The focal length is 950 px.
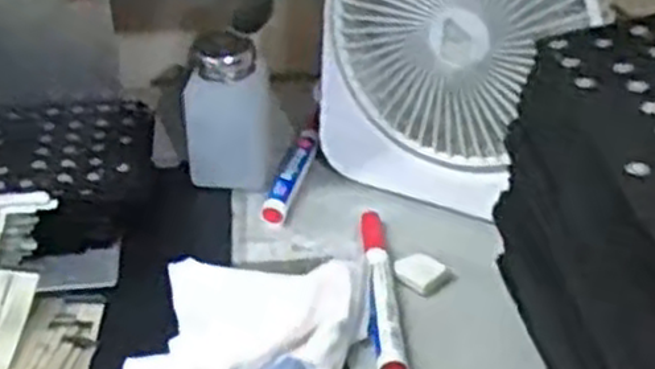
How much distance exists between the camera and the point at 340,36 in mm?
633

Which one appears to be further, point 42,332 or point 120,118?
point 120,118

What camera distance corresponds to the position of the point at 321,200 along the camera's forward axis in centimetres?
65.6

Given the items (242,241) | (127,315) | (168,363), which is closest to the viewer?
(168,363)

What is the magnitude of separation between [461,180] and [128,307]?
0.749 feet

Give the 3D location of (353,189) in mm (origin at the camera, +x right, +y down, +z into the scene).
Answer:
(18, 4, 665)

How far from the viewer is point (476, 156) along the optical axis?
0.61 m

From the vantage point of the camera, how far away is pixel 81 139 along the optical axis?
0.65m

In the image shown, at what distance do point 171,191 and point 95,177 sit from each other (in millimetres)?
54

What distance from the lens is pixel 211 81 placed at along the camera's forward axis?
25.44 inches

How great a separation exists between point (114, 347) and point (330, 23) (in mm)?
254

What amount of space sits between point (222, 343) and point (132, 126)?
21.9 centimetres

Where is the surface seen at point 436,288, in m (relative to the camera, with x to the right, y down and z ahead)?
(0.065, 0.063, 0.581)

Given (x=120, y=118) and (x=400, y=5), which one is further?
(x=120, y=118)

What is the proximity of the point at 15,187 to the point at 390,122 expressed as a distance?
0.819ft

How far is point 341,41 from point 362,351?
0.21 m

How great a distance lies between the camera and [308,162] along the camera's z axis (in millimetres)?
693

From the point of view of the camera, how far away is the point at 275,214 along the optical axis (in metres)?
0.64

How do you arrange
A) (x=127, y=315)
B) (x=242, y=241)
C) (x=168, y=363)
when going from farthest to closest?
(x=242, y=241)
(x=127, y=315)
(x=168, y=363)

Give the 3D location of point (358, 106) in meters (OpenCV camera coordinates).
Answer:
(0.021, -0.053, 0.648)

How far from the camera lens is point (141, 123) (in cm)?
68.0

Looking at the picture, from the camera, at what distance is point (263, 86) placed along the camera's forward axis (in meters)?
0.67

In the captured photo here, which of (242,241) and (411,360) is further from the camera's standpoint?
(242,241)
